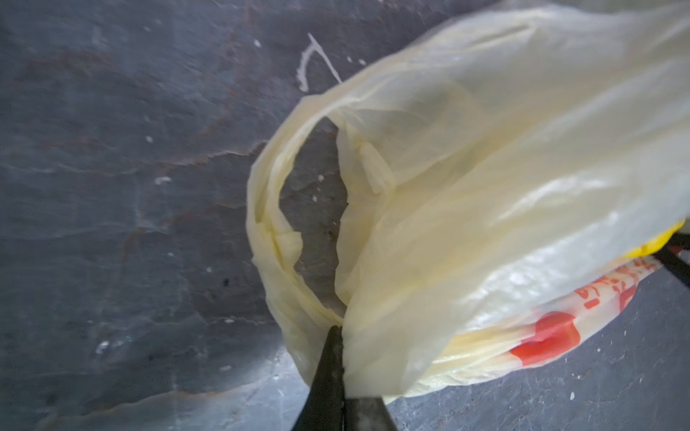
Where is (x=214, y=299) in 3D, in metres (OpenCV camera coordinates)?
(-0.054, 0.036, 0.100)

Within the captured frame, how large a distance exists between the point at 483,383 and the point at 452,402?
0.03m

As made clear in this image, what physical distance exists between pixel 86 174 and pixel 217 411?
9.9 cm

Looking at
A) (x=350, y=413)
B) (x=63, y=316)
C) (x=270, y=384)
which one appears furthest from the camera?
(x=270, y=384)

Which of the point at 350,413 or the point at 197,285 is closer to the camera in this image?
the point at 350,413

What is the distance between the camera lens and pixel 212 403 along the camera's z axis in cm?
10.0

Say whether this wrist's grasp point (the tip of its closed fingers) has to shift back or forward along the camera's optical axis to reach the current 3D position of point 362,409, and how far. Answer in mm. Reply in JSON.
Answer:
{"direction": "back", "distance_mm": 33}

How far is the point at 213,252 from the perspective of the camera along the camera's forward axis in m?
0.10

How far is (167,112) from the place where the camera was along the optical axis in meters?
0.09

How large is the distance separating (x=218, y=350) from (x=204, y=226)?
0.161 ft

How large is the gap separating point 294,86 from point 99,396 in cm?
13.4

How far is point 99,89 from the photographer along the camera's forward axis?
84mm

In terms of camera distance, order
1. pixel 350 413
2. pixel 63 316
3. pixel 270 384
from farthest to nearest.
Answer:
pixel 270 384 > pixel 63 316 > pixel 350 413

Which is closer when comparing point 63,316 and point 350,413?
point 350,413

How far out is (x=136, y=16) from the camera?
88 millimetres

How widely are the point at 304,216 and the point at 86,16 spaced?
0.330ft

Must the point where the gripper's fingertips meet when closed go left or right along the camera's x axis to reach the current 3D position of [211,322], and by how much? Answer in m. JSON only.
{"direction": "left", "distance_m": 0.054}

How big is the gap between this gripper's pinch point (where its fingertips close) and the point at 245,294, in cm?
4.6

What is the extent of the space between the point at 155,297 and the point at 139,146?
0.175 feet

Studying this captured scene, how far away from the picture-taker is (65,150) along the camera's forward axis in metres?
0.08

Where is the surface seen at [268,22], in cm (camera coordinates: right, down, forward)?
(-3.3, -7.5, 10.6)

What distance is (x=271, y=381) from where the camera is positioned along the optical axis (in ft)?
0.36

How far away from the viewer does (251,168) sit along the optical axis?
105 millimetres

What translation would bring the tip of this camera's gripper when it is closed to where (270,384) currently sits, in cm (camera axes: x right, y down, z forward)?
(-3.3, 2.5, 1.6)

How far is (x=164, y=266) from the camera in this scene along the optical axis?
0.09 metres

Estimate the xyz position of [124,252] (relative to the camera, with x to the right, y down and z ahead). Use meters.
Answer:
(-0.080, 0.016, 0.088)

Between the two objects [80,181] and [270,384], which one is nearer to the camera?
[80,181]
